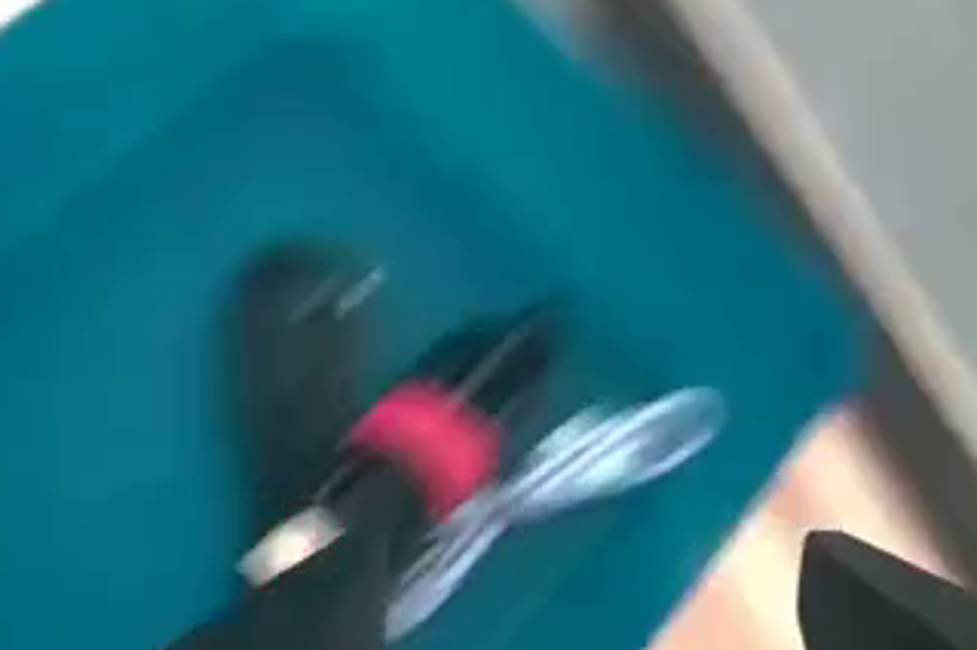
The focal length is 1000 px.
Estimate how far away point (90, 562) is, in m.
0.24
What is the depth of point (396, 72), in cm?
29.3
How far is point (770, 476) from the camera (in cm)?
23.1
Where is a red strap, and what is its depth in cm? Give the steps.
Pixel: (421, 430)
Edges: (384, 398), (479, 486)
Span in pixels = √((479 - 384)² + (486 - 398)²) = 129 px
True span ≈ 3.1 cm
Depth = focal length × true span / span in pixels = 1000 × 3.1 / 129 = 24.0 cm
